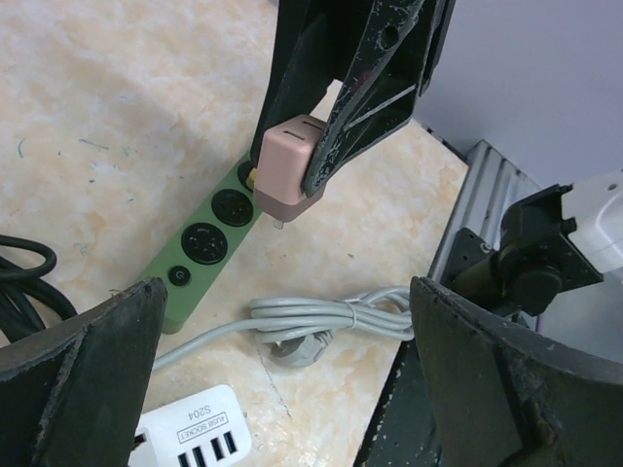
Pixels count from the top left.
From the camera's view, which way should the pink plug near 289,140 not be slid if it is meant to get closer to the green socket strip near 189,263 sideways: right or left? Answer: right
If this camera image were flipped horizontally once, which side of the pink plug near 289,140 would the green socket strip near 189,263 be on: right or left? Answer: right
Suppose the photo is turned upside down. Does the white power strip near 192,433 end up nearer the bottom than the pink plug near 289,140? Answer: no
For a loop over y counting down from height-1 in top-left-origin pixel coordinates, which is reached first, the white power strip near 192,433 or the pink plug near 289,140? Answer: the white power strip
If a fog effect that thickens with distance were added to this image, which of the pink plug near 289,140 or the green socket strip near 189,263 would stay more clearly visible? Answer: the pink plug
